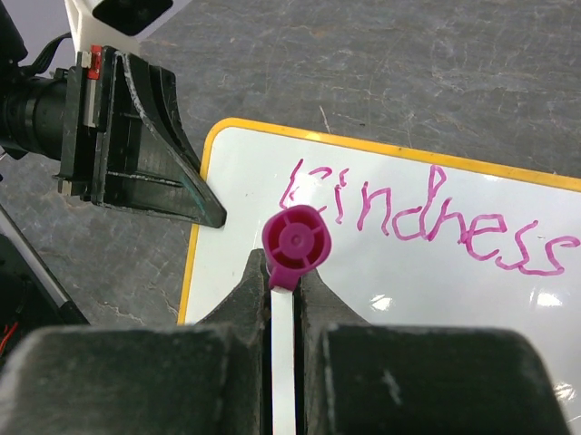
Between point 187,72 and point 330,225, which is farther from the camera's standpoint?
point 187,72

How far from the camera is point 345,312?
9.3 cm

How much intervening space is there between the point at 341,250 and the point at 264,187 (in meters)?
0.062

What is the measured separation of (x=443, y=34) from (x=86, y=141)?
41.1cm

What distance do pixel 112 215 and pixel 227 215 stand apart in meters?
0.230

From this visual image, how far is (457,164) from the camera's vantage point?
0.178m

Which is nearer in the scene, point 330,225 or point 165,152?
point 330,225

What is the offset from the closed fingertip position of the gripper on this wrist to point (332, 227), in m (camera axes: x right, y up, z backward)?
(0.028, 0.013, -0.058)

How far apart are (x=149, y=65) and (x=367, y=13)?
1.155 feet

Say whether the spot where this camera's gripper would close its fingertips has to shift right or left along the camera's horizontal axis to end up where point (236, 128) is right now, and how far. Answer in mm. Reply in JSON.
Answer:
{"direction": "left", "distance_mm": 31}

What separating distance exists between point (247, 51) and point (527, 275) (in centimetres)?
45.0

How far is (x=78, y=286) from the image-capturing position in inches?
14.39

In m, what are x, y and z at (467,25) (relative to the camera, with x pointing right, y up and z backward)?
(0.215, 0.232, -0.424)

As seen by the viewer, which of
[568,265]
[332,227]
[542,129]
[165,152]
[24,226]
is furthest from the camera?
[24,226]

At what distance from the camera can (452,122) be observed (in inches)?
14.26

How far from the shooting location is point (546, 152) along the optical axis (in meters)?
0.324

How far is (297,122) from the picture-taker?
40.8cm

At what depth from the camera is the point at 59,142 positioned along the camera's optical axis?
235mm

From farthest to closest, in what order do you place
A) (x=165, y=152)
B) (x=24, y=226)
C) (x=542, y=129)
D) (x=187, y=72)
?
(x=187, y=72), (x=24, y=226), (x=542, y=129), (x=165, y=152)

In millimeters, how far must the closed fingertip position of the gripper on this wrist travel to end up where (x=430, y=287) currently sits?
88

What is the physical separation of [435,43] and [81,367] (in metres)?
0.489

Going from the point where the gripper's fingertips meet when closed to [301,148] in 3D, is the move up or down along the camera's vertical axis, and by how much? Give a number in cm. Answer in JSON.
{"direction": "up", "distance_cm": 6.0}

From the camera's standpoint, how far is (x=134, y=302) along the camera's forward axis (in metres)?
0.343

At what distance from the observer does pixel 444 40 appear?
16.55 inches

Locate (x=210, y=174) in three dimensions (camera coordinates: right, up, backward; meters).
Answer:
(-0.053, 0.030, -0.240)

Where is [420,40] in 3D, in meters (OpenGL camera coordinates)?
(0.161, 0.217, -0.429)

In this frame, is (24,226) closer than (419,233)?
No
